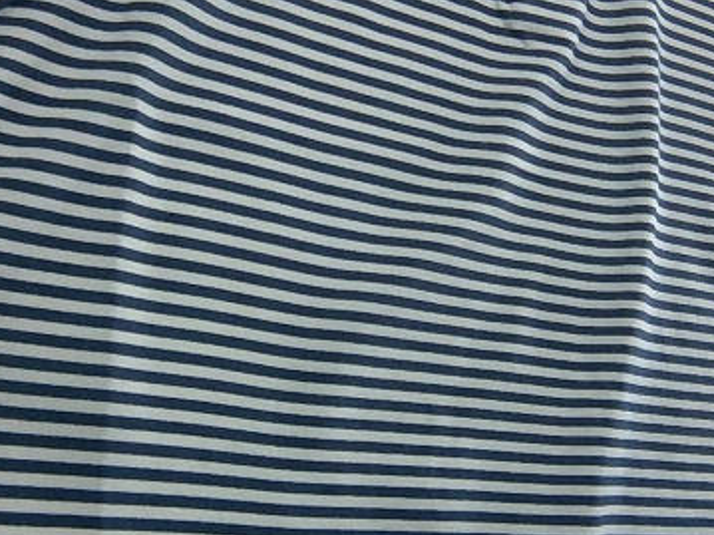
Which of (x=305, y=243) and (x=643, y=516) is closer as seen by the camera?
(x=305, y=243)

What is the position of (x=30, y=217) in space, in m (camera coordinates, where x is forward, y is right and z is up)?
(0.233, -0.082, 0.013)

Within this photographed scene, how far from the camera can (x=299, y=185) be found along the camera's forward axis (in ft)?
0.89

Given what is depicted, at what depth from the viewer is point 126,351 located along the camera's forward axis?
23.9cm

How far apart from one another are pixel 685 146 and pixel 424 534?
7.13 inches

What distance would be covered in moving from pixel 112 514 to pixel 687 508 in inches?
7.76

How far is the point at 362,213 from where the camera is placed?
0.913ft

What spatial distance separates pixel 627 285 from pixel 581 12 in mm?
98

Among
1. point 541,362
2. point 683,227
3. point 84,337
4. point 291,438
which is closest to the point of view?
point 84,337

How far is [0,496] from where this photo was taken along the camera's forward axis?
21.9cm

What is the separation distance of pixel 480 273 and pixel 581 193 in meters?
0.05

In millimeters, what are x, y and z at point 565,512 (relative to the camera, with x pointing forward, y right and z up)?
(292, 66, -78)

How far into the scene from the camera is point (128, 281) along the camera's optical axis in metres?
0.24

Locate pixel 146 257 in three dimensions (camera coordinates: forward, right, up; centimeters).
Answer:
(24.6, -5.6, 0.3)

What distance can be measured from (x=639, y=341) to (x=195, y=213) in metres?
0.16

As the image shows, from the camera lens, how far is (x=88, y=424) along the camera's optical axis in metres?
0.23

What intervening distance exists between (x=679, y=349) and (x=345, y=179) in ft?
0.46

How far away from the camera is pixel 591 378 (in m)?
0.31

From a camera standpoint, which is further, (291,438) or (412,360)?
(412,360)

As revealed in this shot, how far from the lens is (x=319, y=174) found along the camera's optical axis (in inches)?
10.79

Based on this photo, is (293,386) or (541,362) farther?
(541,362)

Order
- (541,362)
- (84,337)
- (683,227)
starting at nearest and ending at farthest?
(84,337)
(541,362)
(683,227)

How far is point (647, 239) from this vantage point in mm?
324
